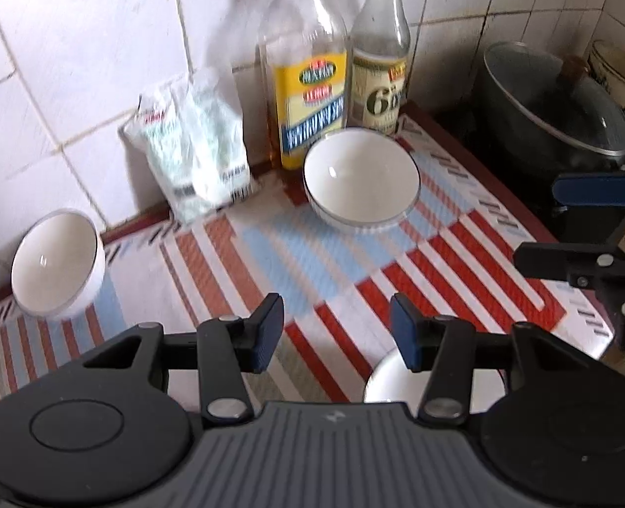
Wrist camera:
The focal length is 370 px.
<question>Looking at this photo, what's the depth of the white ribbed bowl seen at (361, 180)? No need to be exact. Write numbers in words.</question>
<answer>thirty-nine centimetres</answer>
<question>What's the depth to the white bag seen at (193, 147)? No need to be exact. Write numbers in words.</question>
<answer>thirty-four centimetres</answer>
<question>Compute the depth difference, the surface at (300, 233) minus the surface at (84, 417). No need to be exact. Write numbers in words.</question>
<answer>thirty-four centimetres</answer>
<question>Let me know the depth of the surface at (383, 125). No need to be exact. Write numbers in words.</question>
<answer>forty-one centimetres</answer>
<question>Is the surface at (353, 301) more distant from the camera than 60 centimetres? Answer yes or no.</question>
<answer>no</answer>
